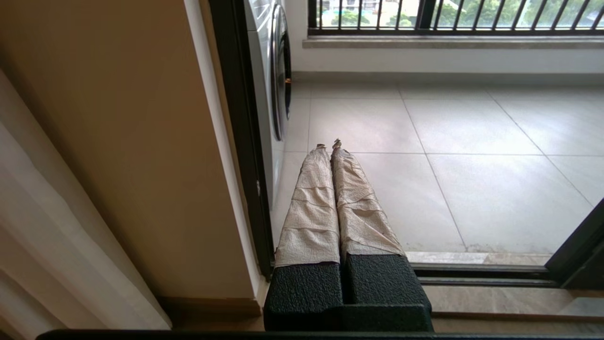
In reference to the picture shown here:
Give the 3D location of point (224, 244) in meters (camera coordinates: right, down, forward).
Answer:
(-0.139, 0.128, 0.552)

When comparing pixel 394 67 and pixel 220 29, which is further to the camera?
pixel 394 67

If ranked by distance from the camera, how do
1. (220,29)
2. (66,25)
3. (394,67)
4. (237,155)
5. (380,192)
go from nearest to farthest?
(66,25)
(220,29)
(237,155)
(380,192)
(394,67)

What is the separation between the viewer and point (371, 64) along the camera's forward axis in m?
2.327

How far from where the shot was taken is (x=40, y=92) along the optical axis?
32.2 centimetres

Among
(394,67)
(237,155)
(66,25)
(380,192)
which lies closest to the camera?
(66,25)

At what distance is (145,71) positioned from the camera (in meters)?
0.331

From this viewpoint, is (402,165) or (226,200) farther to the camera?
(402,165)

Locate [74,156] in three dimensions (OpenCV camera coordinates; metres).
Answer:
(-0.281, -0.021, 0.375)

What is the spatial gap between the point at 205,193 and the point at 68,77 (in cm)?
21.8

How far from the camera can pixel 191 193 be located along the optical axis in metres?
0.456

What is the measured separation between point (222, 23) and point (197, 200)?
0.828 ft

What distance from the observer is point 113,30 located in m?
0.300

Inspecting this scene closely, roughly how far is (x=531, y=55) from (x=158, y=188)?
109.04 inches

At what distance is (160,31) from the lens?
0.310 metres

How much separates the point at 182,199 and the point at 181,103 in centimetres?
15.8

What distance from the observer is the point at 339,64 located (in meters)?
2.336

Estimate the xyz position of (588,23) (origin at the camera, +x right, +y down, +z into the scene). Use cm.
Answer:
(220.3, -114.9, 234.4)

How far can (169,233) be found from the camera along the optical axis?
49.8 cm

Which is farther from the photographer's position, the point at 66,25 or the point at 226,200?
the point at 226,200

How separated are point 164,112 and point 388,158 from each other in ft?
4.884

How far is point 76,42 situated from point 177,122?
0.124 m

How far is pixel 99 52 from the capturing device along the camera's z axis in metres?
0.310
